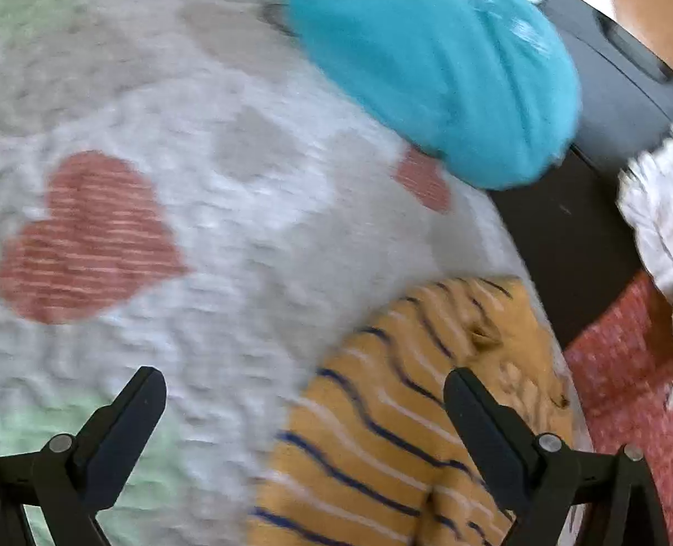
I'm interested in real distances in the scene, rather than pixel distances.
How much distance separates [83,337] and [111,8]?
0.209 m

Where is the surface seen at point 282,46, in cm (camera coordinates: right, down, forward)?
(-4.4, -20.2, 25.4)

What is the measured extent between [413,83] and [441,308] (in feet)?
0.652

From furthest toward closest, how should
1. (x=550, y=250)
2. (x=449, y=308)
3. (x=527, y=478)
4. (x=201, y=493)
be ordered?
(x=550, y=250) > (x=449, y=308) > (x=201, y=493) > (x=527, y=478)

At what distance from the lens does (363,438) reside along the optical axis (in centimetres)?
18.3

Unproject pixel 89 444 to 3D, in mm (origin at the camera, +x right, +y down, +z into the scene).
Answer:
(-57, 41, 57)

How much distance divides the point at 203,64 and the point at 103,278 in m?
0.161

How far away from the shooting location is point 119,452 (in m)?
0.065

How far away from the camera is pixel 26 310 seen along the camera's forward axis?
9.0 cm

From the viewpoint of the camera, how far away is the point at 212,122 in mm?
183

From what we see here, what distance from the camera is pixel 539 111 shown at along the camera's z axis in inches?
11.91

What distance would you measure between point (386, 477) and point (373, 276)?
0.452 ft

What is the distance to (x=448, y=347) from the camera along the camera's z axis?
251mm

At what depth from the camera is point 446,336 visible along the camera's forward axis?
0.252 meters

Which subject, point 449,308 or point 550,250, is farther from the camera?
point 550,250

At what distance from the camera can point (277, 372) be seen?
0.167 meters

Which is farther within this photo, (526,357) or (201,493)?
(526,357)

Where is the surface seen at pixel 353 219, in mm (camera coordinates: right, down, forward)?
(13, -39, 247)

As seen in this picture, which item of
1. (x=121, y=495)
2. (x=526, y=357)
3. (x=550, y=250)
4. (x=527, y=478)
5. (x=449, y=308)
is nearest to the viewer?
(x=527, y=478)

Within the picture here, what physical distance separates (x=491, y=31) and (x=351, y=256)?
0.273 metres

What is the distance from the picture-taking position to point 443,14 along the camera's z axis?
0.233 meters

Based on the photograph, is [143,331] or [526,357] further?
[526,357]

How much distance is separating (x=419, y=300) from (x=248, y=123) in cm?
17.0
